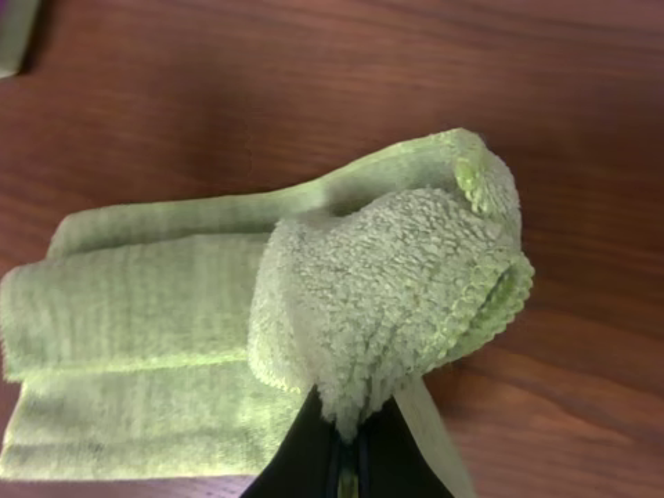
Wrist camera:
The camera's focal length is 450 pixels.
<question>How much more distant than the spot at [616, 446] is the spot at [11, 132]?</question>
<answer>approximately 7.5 centimetres</answer>
<question>Please tell me the depth of the spot at [165, 440] as seen from the camera.</question>
<answer>approximately 20.5 centimetres</answer>
<question>Is the spot at [497, 368] nearer the camera than the spot at [643, 21], or is it the reverse?</question>
<answer>the spot at [497, 368]</answer>
